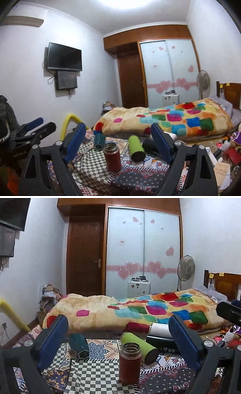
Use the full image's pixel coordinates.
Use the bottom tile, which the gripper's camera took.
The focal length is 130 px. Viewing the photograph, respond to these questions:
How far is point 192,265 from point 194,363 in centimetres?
222.8

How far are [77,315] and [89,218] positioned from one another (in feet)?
8.705

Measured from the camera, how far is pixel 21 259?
1.220 meters

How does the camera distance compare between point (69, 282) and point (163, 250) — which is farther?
point (69, 282)

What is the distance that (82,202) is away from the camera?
1.954 m

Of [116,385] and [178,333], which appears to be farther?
[116,385]

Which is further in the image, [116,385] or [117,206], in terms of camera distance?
[117,206]

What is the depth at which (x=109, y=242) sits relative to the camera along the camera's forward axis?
2.245 m

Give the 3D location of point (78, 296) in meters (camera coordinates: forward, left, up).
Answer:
(1.094, 0.361, -0.007)

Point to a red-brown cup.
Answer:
(130, 363)

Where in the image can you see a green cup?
(145, 347)

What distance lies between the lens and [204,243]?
163.4cm

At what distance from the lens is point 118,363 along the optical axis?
0.420 m

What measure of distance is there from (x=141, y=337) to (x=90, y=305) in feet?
1.456

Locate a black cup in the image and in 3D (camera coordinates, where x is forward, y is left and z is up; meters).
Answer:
[160, 344], at (0.466, -0.152, -0.187)

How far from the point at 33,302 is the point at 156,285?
212.7cm

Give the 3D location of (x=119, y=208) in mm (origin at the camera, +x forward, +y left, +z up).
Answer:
(2094, 10, 1629)

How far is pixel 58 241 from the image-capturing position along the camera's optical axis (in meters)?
2.392

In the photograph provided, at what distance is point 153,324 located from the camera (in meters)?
0.563

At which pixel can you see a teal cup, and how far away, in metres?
(78, 346), 0.429 metres

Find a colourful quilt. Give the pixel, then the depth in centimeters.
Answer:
[140, 310], 100.8 centimeters

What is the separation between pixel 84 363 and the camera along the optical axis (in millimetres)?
407
